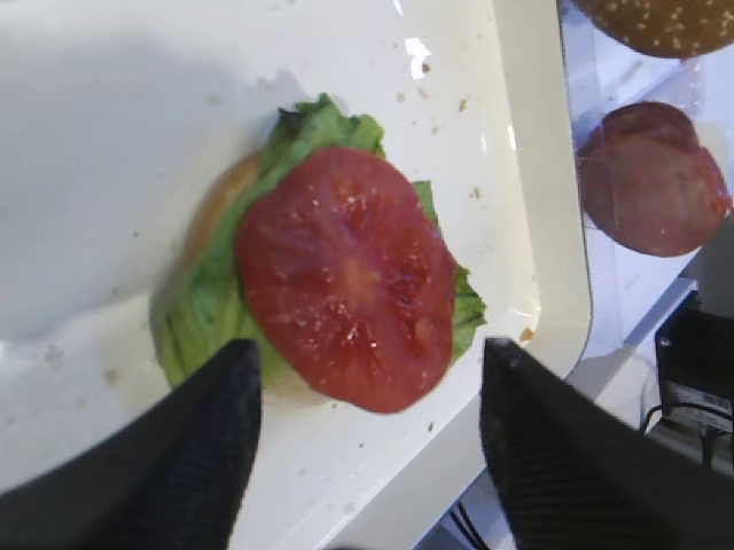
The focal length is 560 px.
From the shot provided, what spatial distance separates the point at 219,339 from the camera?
15.7 centimetres

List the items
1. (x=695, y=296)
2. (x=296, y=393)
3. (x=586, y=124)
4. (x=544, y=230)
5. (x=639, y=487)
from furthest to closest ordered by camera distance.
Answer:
(x=695, y=296) > (x=544, y=230) > (x=586, y=124) > (x=296, y=393) > (x=639, y=487)

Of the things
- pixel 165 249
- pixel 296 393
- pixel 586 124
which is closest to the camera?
pixel 165 249

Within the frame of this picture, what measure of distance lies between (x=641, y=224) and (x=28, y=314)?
249 millimetres

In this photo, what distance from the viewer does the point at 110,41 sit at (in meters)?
0.142

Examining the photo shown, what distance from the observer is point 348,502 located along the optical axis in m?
0.229

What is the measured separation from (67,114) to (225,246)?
4.9cm

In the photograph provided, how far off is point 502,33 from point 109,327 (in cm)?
18.9

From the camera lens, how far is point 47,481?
0.067 metres

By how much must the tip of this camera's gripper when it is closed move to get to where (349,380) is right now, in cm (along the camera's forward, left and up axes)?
(4.9, 0.7, -1.2)

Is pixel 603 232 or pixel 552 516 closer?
pixel 552 516

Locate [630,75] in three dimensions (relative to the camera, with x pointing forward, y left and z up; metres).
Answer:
(0.331, -0.153, 0.101)

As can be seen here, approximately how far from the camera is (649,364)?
0.491m

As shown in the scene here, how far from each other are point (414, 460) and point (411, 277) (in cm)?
11.5

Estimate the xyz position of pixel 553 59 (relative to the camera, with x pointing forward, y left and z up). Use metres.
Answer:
(0.234, -0.077, 0.078)

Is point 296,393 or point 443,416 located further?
point 443,416

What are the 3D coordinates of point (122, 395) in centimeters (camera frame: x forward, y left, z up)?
(16.0, 7.0, -4.2)

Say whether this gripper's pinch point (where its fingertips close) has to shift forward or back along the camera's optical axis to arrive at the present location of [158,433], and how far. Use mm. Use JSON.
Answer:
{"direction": "back", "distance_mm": 41}

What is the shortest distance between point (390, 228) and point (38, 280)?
0.094 meters

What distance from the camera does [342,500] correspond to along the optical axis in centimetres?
22.7

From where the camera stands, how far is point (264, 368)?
16.6cm

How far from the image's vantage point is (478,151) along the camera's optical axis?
9.64 inches

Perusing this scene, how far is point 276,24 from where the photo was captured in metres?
0.171

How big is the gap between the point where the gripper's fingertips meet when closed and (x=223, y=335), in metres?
0.055

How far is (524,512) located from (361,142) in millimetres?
113

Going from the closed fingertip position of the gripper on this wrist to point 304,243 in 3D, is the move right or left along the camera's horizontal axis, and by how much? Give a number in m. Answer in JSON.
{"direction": "left", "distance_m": 0.019}

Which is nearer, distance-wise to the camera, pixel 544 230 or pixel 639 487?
pixel 639 487
